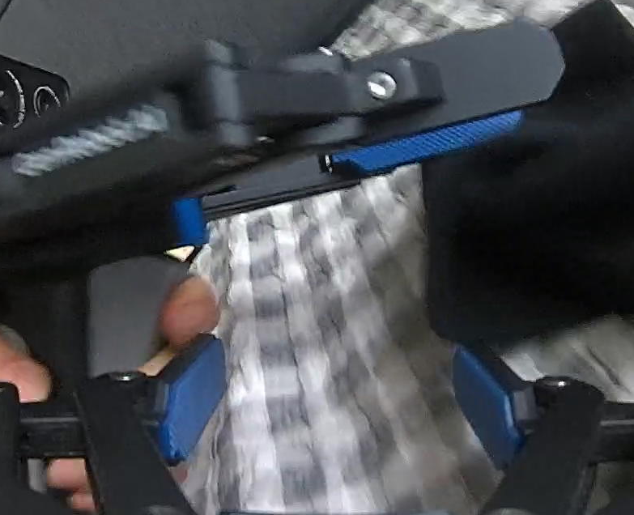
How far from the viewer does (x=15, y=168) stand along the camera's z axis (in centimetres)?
10.9

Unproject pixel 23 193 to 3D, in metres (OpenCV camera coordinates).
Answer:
(-0.058, -0.012, 0.109)

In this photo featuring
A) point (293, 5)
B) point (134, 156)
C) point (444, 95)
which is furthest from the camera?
point (293, 5)

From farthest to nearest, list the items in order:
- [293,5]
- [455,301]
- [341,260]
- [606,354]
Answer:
1. [293,5]
2. [341,260]
3. [455,301]
4. [606,354]

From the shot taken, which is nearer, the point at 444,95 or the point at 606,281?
the point at 444,95

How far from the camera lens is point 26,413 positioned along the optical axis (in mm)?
87

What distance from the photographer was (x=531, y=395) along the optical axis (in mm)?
97

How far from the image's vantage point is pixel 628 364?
13.6 cm

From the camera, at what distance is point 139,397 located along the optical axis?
0.097 metres

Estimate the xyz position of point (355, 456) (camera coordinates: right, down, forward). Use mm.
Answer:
(13, 69, 201)

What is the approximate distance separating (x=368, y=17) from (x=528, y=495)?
41.8cm

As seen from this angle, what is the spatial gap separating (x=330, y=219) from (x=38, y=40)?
35.5 cm

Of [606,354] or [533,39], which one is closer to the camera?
[533,39]

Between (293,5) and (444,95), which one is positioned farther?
(293,5)

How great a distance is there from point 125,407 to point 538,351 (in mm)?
120

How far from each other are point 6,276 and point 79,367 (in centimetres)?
3.5

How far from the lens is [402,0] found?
0.390 meters

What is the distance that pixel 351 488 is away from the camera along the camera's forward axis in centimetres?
19.3

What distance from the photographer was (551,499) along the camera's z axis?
6.4 centimetres

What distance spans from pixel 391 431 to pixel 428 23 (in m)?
0.250

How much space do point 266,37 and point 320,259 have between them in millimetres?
232

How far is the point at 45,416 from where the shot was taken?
88mm

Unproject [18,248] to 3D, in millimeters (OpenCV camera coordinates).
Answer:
(-70, -1, 129)
